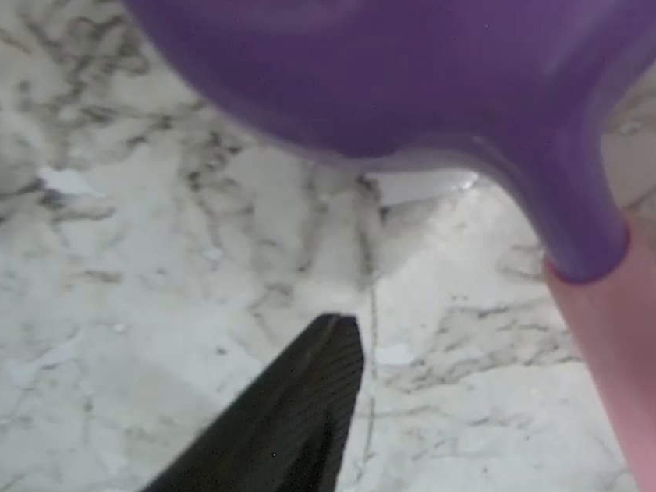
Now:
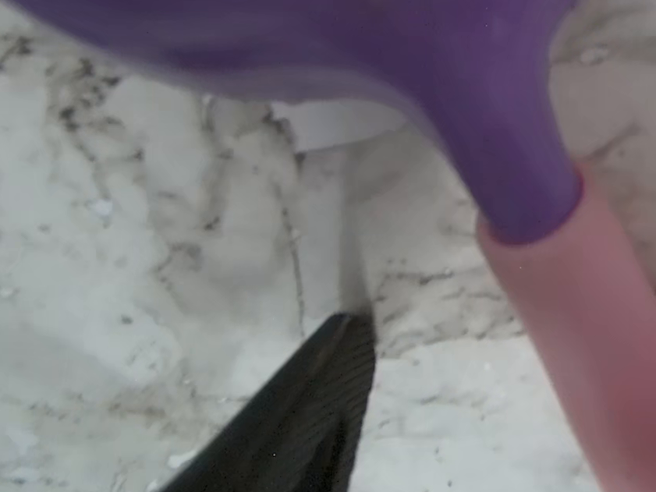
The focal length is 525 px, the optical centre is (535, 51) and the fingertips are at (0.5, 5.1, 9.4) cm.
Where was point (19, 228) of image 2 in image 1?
[140, 271]
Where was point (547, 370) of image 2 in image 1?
[598, 390]
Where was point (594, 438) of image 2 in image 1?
[638, 448]
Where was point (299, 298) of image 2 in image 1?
[373, 330]
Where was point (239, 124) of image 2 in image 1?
[336, 183]
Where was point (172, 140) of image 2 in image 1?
[278, 197]
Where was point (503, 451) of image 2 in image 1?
[544, 469]
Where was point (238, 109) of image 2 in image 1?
[336, 172]
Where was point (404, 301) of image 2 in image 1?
[464, 332]
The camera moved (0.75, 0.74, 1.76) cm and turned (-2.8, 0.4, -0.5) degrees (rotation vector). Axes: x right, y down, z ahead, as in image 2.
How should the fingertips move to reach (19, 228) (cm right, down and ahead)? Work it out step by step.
Same point in image 1: (140, 271)
Lens distortion: small
With the camera's turn undone = (140, 271) rotated by (2.8, -0.4, 0.5) degrees = (140, 239)
Parallax in x = 140 − 19 = 121 px
Pixels from centre = 140 − 535 = -395 px
Depth = (focal length × move right − pixels from centre × move ahead) / parallax = (525 × 0.75 − (-395) × 1.76) / 121 = (393.75 − (-695.2)) / 121 = 1088.95 / 121 = 9.0 cm
Right of the camera ≈ -8.9 cm
Down from the camera ≈ 2.8 cm
From the fingertips = (right, down, depth) − fingertips = (-8.9, 2.8, 9.0) − (0.5, 5.1, 9.4) = (-9.4, -2.3, -0.4) cm
Between the fingers? no
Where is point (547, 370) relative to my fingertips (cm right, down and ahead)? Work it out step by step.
Same point in image 1: (598, 390)
Lens distortion: small
With the camera's turn undone = (598, 390) rotated by (2.8, -0.4, 0.5) degrees = (590, 355)
Parallax in x = 590 − 547 = 43 px
Pixels from centre = 590 − 535 = 55 px
Depth = (focal length × move right − pixels from centre × move ahead) / parallax = (525 × 0.75 − 55 × 1.76) / 43 = (393.75 − 96.8) / 43 = 296.95 / 43 = 6.9 cm
Right of the camera ≈ 0.1 cm
Down from the camera ≈ 3.9 cm
From the fingertips = (right, down, depth) − fingertips = (0.1, 3.9, 6.9) − (0.5, 5.1, 9.4) = (-0.4, -1.2, -2.5) cm
Between the fingers? no
